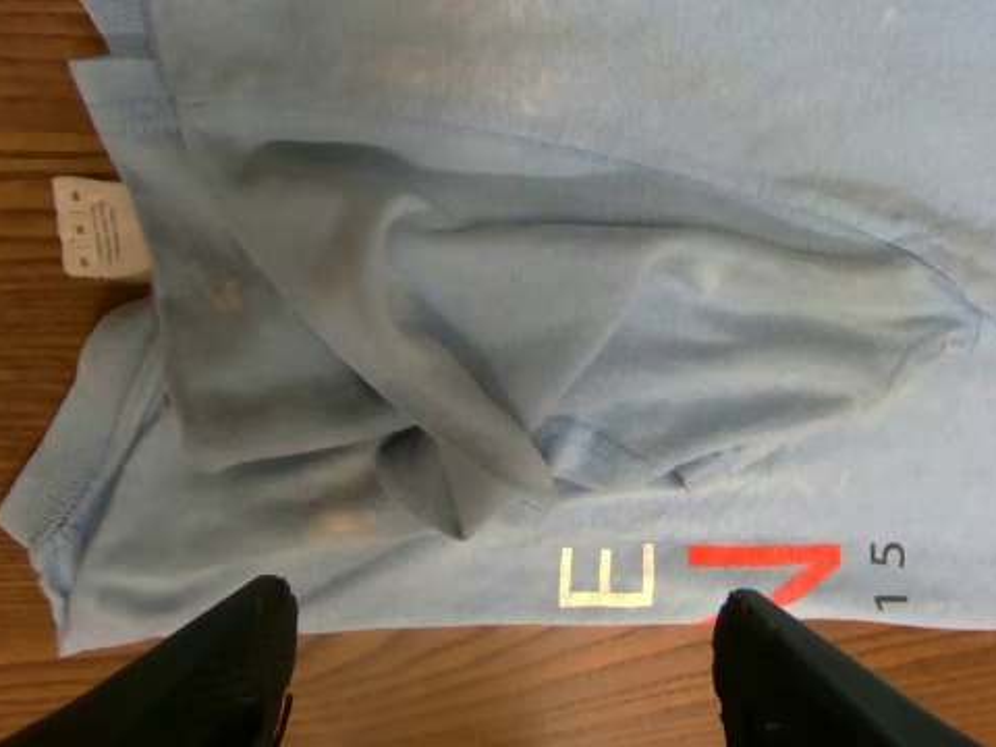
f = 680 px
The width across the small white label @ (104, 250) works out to 21 mm.
